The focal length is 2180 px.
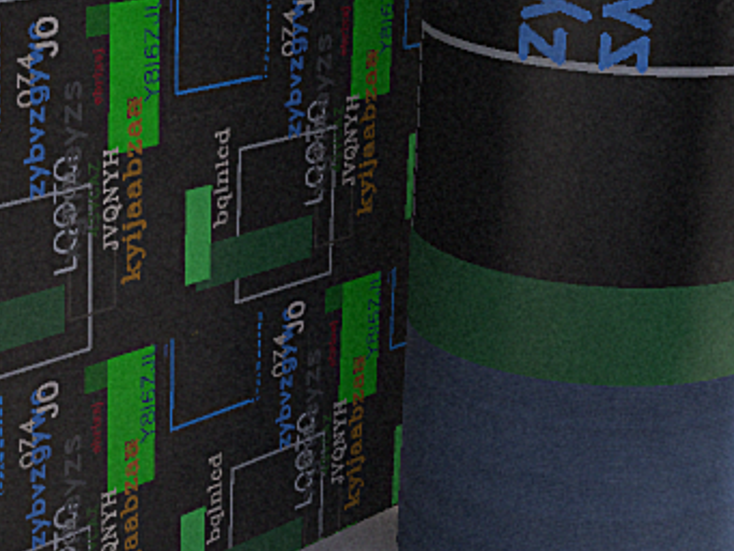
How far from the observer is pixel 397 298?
361mm

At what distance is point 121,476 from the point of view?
1.049 feet

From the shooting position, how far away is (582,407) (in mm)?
323

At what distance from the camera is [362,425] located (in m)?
0.36

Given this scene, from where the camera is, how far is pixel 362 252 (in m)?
0.35

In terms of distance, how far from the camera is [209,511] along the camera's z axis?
1.105ft

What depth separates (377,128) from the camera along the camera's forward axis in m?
0.35
